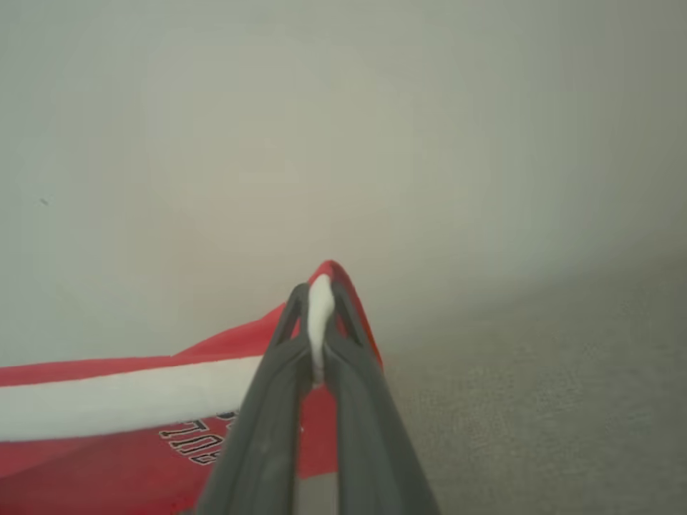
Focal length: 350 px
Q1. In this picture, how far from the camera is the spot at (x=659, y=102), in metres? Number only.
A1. 0.31

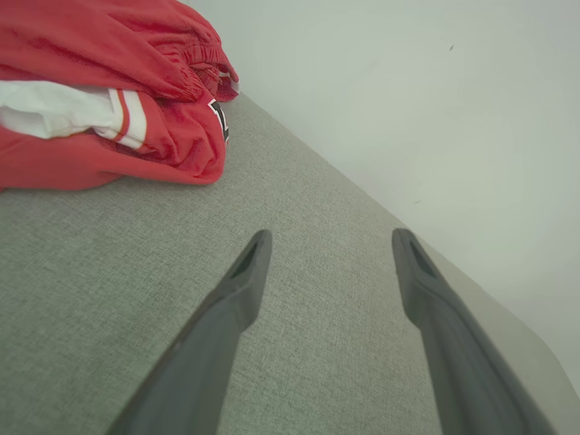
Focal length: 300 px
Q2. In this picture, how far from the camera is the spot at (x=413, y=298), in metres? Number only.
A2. 0.08

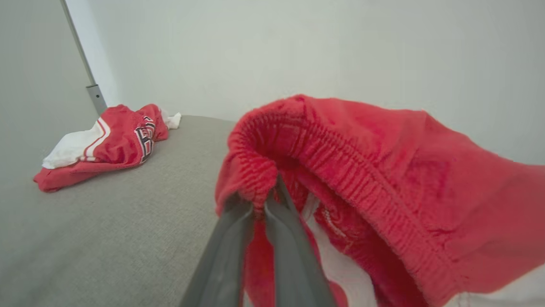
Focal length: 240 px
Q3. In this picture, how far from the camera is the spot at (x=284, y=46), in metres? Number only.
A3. 0.57

